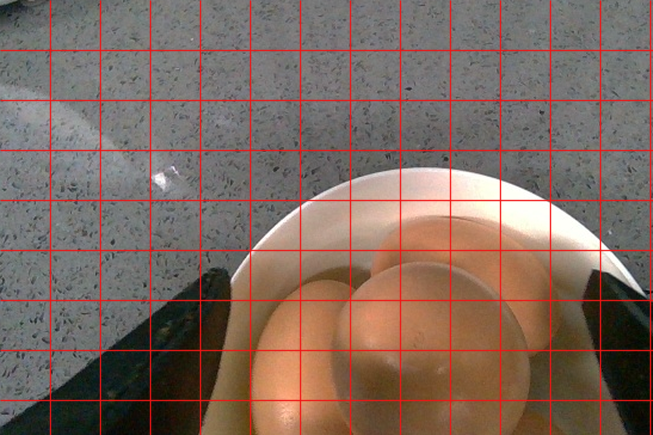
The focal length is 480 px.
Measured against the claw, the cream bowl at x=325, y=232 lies left.
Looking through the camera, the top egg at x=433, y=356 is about 3 inches away.
